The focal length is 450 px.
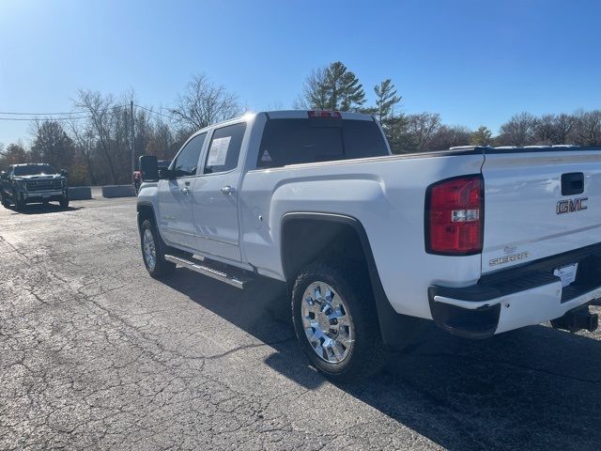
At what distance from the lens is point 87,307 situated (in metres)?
5.46

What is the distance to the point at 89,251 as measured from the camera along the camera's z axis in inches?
364

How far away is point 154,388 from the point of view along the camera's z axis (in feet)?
11.1

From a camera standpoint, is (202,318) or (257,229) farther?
(202,318)

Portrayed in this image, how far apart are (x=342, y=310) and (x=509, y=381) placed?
1.34 metres

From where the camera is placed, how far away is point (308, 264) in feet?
11.4

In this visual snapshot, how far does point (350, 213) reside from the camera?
9.64 ft

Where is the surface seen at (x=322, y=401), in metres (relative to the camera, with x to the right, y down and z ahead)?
(0.15, 1.22, 3.12)

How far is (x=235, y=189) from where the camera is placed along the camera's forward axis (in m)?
4.24

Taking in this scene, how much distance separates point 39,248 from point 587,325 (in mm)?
10228

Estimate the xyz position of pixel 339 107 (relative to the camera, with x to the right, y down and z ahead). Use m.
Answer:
(4.07, -12.32, 46.88)

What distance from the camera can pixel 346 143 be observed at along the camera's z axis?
16.0ft

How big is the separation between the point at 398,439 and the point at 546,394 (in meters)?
1.19

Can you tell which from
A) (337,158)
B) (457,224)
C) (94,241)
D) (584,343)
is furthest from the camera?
(94,241)

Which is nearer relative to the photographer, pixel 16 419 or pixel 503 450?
pixel 503 450

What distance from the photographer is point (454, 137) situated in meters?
65.5

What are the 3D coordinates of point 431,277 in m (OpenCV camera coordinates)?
(0.75, 0.30, 2.55)

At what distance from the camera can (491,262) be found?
2574 millimetres

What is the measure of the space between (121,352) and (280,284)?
200 cm

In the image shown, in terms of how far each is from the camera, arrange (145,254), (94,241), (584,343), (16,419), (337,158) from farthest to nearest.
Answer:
(94,241) → (145,254) → (337,158) → (584,343) → (16,419)

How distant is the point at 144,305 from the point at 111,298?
0.66m

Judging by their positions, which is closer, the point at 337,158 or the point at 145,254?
the point at 337,158

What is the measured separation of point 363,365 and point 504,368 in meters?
1.20
